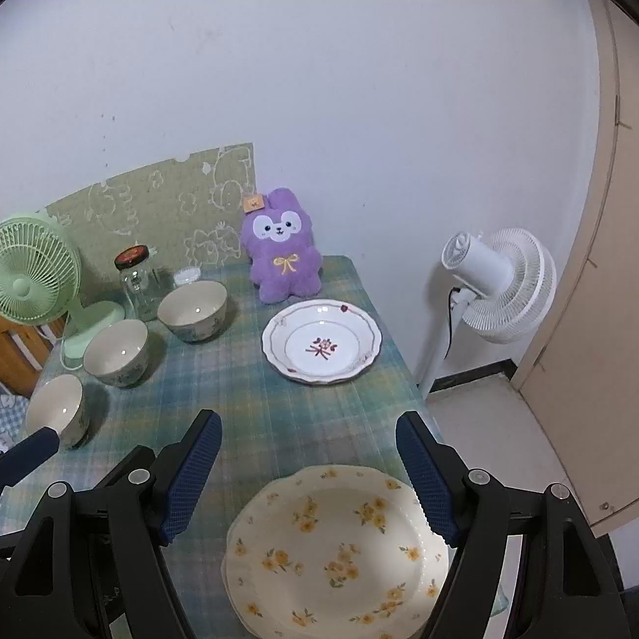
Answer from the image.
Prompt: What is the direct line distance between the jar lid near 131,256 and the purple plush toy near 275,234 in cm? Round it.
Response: 27

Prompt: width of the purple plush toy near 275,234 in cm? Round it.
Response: 12

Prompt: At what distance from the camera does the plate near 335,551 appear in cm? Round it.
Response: 25

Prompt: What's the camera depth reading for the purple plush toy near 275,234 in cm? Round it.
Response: 52

